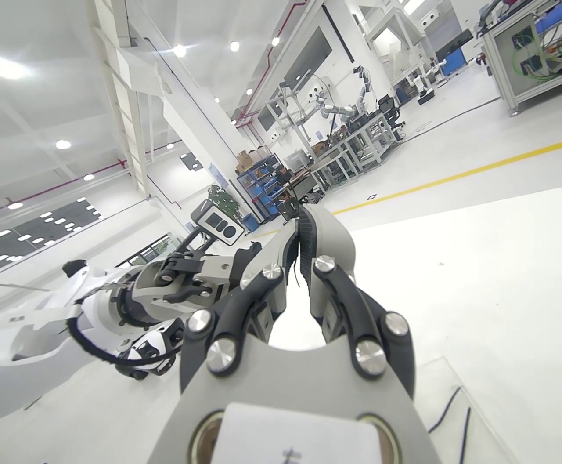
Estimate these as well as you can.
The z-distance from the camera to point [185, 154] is 6.46 m.
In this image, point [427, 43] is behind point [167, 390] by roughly 3.28 m.
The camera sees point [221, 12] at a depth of 3.93 m.
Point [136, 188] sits 6.61 m from the camera.
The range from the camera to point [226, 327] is 0.07 m.
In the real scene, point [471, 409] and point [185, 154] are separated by 7.71 m, point to point.
